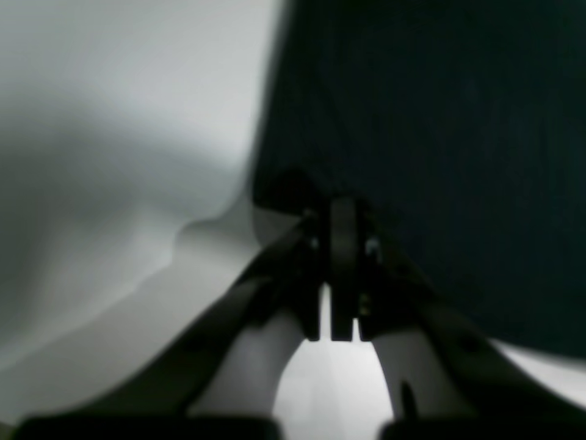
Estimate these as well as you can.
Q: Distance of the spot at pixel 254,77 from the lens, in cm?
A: It's about 21cm away.
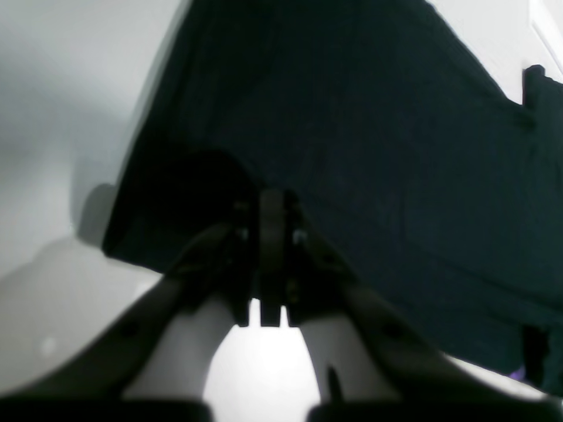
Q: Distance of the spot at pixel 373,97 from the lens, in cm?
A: It's about 28cm away.
